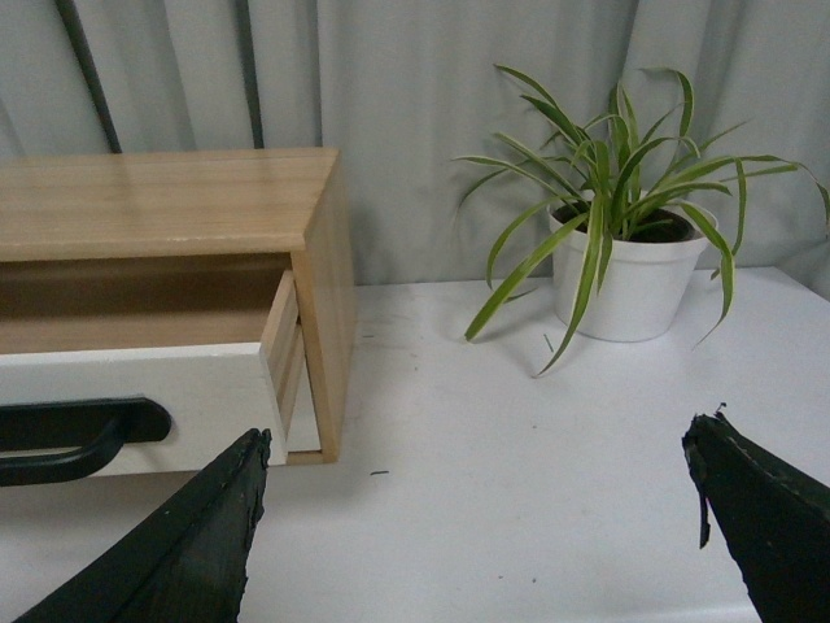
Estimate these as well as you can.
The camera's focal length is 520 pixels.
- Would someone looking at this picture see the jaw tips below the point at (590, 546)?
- no
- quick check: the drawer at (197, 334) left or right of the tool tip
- left
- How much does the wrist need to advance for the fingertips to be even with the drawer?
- 0.253 m
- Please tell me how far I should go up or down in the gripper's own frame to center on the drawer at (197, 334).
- 0.135 m down
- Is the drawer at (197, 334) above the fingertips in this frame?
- yes
